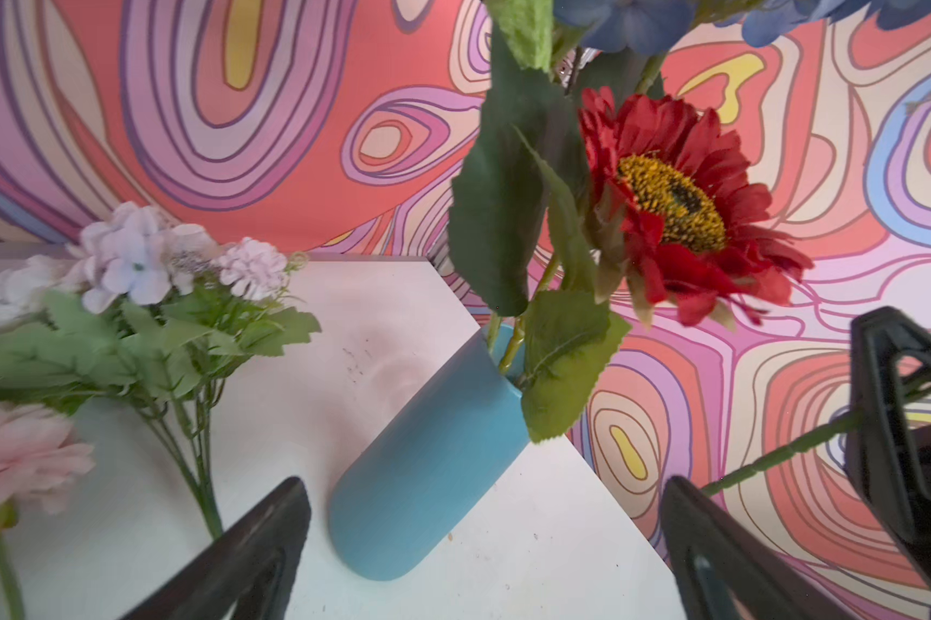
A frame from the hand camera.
Prompt: Switching sharp focus from the green leaf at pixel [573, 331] to the blue vase, should the focus distance move farther or nearer?
Response: farther

Prompt: From the camera's view, does the green leaf add to the count of things on the gripper's left side?
Response: no

Prompt: Suppose the image is a map with north at the top. Is the green leaf north of the blue vase?
Response: yes

